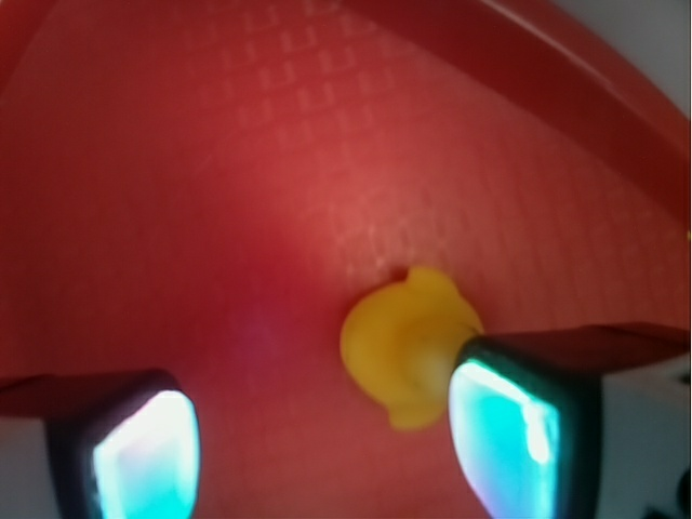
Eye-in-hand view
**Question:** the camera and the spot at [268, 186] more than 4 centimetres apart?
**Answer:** Yes

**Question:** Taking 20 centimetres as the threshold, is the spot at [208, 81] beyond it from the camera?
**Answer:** No

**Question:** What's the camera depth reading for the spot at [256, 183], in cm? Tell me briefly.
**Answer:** It's 10.3 centimetres away.

